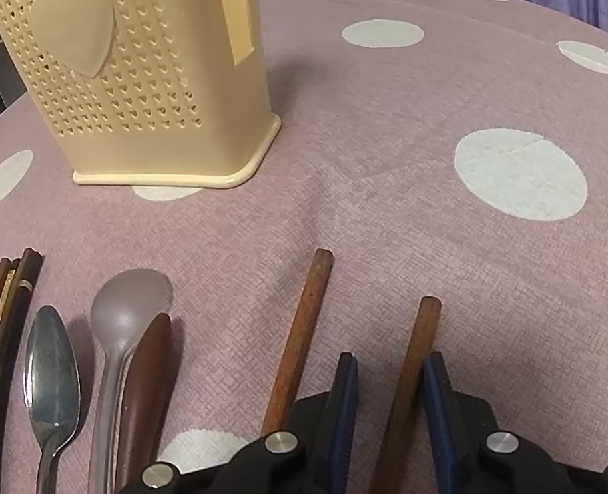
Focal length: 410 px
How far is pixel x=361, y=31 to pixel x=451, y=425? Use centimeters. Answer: 32.6
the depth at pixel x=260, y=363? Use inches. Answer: 5.4
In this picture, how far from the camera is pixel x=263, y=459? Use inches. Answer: 2.9
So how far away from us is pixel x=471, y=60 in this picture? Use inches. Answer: 10.2
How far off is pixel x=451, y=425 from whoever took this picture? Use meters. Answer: 0.079
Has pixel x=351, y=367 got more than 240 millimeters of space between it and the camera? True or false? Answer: false
